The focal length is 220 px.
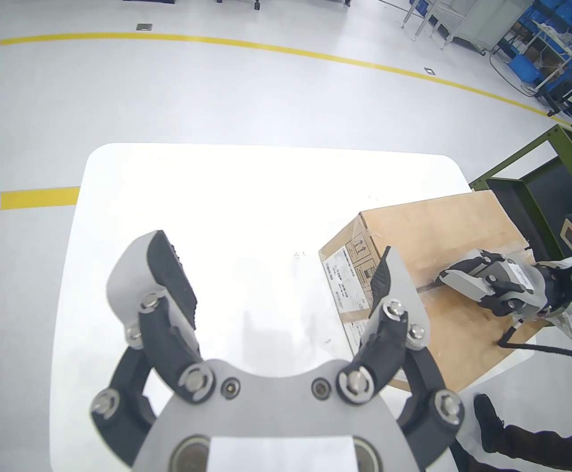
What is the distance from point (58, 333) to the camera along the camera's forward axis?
299mm

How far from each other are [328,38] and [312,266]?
8.740ft

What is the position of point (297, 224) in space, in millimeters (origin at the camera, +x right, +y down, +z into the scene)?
(42, -30, 456)

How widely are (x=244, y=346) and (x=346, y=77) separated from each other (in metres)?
2.285

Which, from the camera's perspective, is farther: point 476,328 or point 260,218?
point 260,218

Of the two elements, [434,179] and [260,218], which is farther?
[434,179]

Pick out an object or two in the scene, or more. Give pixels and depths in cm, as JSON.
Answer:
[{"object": "white bench", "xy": [250, 202], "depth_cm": 45.2}]

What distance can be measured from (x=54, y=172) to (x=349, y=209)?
140.9 cm

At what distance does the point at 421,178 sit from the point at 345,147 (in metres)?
1.014

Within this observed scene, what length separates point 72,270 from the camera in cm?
33.5

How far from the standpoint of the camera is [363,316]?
326 mm

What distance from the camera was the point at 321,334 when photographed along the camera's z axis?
380mm

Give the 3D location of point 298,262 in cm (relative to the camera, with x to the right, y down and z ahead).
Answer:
(4.2, 4.7, 42.4)

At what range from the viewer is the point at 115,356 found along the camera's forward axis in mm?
305

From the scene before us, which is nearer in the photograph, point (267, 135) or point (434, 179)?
point (434, 179)

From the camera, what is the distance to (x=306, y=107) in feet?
5.138

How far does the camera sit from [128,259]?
89 mm

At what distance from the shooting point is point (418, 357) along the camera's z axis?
0.080 metres
